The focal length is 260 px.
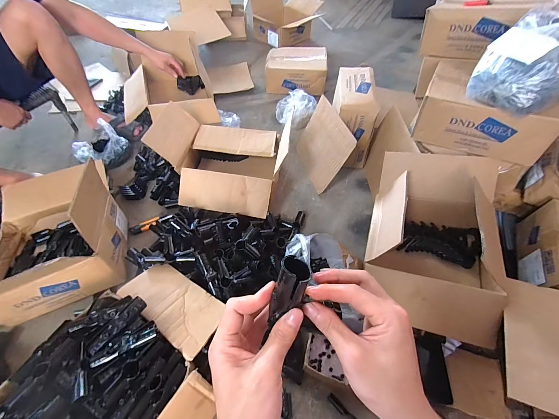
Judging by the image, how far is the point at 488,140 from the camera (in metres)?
0.72

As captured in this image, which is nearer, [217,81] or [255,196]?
[255,196]

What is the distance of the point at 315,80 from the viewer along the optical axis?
145.2cm

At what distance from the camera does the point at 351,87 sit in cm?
101.1

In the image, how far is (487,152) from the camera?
777mm

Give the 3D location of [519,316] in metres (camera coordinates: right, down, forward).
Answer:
(0.518, 0.232, 0.571)

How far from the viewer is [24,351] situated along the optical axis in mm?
693

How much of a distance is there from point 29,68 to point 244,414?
56.25 inches

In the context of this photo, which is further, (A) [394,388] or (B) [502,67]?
(B) [502,67]

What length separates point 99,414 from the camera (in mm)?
492

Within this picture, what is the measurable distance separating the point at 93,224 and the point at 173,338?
1.224 ft

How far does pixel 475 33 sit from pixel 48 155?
1753 millimetres

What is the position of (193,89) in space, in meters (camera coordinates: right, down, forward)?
(-0.430, -0.603, 1.327)

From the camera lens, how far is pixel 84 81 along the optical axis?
1070mm

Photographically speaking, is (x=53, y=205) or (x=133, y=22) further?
(x=133, y=22)

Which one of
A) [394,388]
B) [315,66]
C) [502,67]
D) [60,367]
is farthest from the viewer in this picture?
[315,66]

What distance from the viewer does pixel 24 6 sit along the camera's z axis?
86.6cm

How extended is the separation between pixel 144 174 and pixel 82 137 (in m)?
0.56

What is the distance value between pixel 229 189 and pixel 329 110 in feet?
1.61

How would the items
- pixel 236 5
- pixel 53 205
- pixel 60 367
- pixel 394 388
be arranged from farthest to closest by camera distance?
pixel 236 5 → pixel 53 205 → pixel 60 367 → pixel 394 388

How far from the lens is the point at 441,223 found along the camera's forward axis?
2.825ft

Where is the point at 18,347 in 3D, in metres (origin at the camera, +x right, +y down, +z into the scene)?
(-0.688, 0.363, 0.695)

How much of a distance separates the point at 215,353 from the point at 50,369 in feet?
1.69
